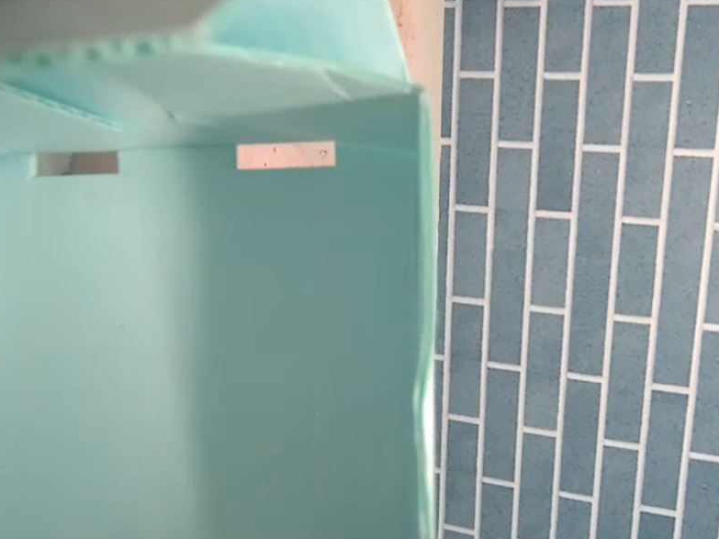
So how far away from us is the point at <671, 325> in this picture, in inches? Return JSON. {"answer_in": 23.2}
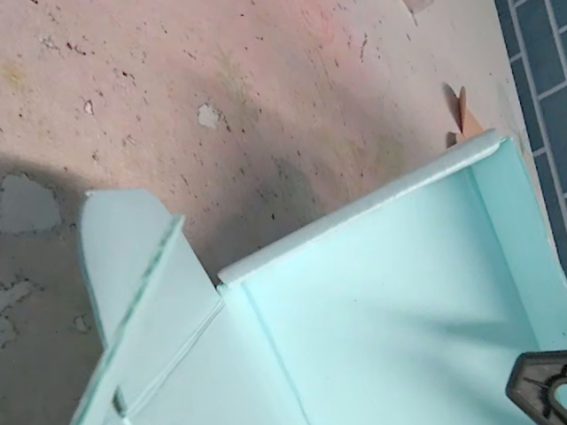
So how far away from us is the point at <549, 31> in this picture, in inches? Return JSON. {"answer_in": 32.3}
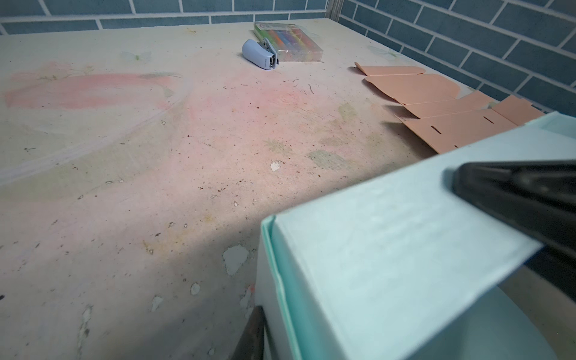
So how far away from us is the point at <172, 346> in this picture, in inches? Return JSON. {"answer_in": 4.7}
